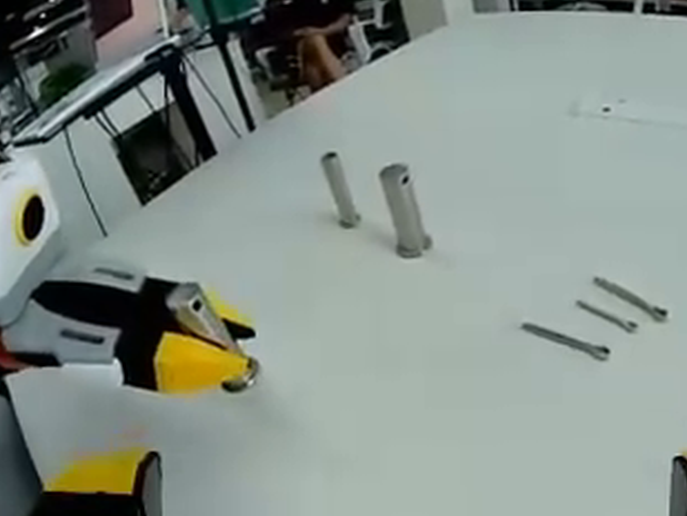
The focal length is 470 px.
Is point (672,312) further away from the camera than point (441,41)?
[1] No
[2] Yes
[1] No
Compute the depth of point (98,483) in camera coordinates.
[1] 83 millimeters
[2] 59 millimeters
[1] 83 millimeters
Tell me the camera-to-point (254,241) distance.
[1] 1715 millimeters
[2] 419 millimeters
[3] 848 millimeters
[2] 419 millimeters
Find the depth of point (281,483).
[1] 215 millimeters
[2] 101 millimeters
[1] 215 millimeters
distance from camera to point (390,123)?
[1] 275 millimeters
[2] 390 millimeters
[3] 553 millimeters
[3] 553 millimeters
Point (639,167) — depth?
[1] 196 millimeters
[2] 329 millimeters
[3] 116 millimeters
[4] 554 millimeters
[2] 329 millimeters
